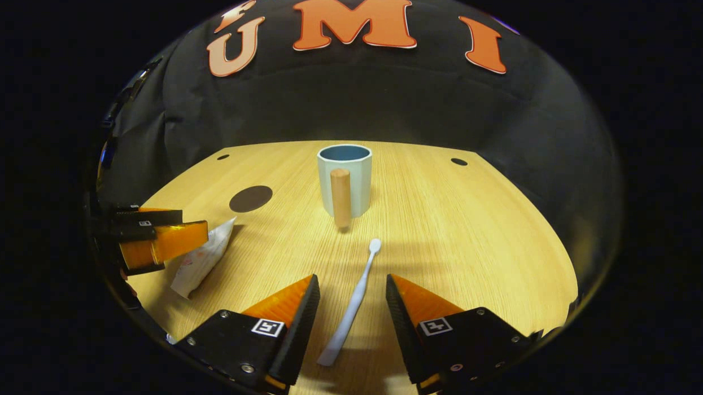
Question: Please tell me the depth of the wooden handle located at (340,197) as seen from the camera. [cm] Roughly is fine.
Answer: 18 centimetres

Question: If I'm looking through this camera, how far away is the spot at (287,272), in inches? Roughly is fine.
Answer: 7 inches

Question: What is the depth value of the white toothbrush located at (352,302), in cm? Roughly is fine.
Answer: 14 centimetres

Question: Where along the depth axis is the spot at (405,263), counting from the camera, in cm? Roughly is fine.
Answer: 18 centimetres

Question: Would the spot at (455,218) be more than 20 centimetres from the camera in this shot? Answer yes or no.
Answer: yes

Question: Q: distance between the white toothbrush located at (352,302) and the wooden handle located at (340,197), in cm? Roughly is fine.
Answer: 12 centimetres

